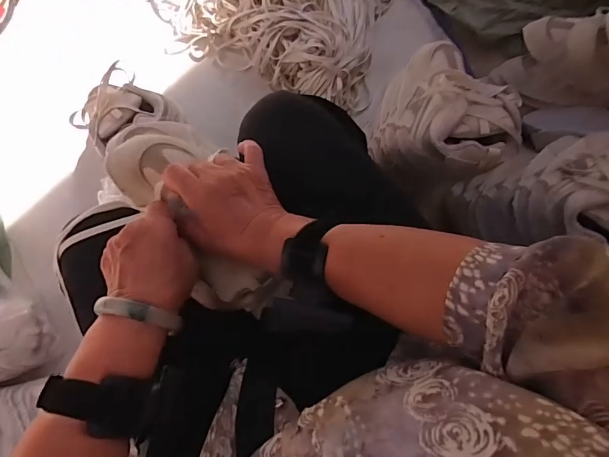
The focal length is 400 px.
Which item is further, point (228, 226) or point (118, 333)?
point (228, 226)

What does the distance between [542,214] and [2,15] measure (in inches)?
42.53

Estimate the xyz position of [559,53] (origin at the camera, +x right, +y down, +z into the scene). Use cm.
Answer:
(41.6, -28.5, 66.0)

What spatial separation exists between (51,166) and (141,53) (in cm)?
31.9

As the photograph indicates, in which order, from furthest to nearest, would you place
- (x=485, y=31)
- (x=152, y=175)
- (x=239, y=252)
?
(x=485, y=31) > (x=152, y=175) > (x=239, y=252)

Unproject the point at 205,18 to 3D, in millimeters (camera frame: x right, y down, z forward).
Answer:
(-199, -425, 818)

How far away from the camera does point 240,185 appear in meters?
0.35

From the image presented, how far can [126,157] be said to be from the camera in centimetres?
36.3

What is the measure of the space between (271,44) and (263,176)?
0.50m

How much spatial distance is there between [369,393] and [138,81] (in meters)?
0.81

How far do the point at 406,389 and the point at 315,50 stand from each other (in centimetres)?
65.9

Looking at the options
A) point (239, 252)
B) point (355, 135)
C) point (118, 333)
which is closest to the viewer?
point (118, 333)

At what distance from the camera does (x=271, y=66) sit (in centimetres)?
80.8

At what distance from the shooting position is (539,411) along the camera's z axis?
0.17 meters

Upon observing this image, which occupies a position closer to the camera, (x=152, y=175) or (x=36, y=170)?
(x=152, y=175)

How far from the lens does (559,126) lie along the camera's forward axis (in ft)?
2.66

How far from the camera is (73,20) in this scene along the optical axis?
872 mm

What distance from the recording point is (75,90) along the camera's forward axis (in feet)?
2.93

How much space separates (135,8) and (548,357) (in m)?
0.98

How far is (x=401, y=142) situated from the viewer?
0.53m

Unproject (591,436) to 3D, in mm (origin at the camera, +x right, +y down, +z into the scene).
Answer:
(108, 78, 152)

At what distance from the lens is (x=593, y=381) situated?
0.17 metres

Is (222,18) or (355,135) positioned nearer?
(355,135)
